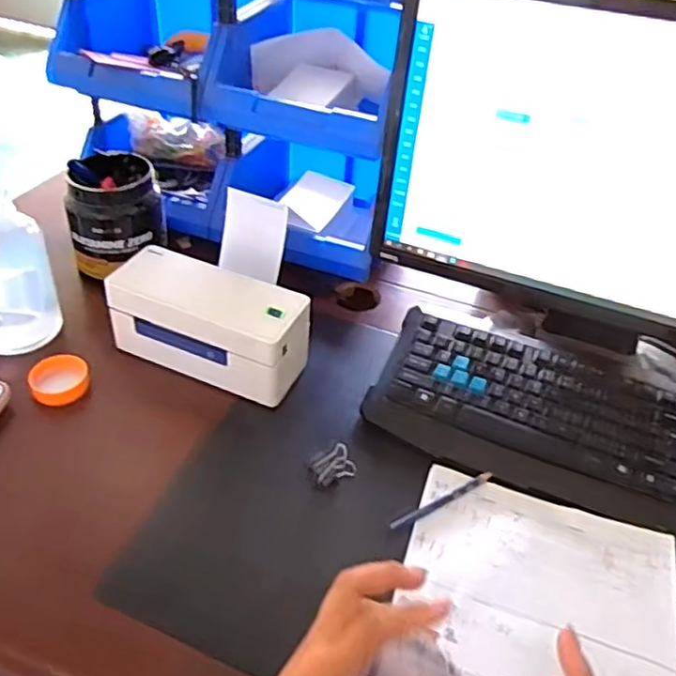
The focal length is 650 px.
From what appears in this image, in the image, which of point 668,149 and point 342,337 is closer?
point 668,149

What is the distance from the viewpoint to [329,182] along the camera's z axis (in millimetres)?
919

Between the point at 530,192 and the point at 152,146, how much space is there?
57.1 centimetres

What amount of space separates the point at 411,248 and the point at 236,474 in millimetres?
310

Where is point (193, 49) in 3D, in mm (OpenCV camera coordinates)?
(-202, -407, 882)

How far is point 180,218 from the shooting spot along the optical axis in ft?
2.85

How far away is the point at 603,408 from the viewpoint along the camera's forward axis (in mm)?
660

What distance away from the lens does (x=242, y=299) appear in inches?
25.91

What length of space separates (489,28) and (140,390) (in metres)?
0.52

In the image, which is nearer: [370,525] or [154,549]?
[154,549]

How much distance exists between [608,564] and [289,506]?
0.896 feet

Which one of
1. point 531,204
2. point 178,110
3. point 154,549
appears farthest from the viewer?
point 178,110

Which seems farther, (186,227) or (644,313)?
(186,227)

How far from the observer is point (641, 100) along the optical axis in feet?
1.99

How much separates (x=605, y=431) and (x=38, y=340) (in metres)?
0.60

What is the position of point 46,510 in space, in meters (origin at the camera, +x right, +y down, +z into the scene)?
(-0.284, 0.164, 0.653)

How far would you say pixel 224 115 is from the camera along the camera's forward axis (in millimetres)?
778

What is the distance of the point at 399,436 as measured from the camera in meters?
0.63

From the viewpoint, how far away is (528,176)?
0.65 m

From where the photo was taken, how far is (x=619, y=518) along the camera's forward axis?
1.969 ft

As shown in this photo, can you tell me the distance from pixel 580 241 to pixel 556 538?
0.952 feet

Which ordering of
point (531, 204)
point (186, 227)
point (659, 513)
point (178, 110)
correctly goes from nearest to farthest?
point (659, 513)
point (531, 204)
point (178, 110)
point (186, 227)

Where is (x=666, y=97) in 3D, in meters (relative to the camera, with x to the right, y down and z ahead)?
(0.310, -0.229, 0.601)
